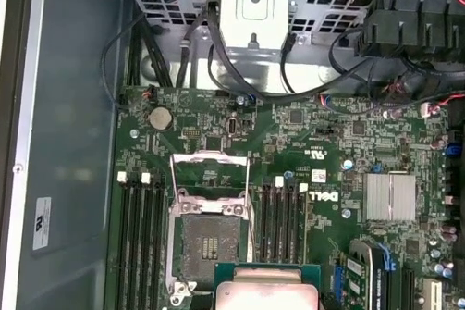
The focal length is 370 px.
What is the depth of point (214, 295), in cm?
14.9
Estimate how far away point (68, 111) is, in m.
0.239
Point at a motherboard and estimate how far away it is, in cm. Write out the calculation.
Location: (226, 178)
Endpoints: (111, 213), (448, 226)
Apparent size = √((448 − 111)² + (226 − 213)²) = 337 px
True size ≈ 30.2 cm
Depth = focal length × true size / apparent size = 370 × 30.2 / 337 = 33.2 cm
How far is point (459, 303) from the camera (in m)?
0.319
